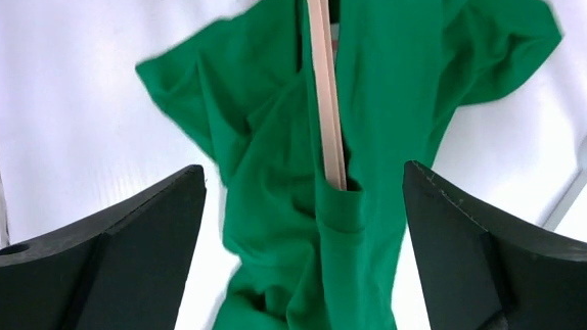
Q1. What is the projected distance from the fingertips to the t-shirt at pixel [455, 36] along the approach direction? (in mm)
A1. About 209 millimeters.

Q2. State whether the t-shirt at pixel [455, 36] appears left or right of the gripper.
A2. Right.

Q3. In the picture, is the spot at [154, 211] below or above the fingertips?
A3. Below.

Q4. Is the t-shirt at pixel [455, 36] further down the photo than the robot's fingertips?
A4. No.

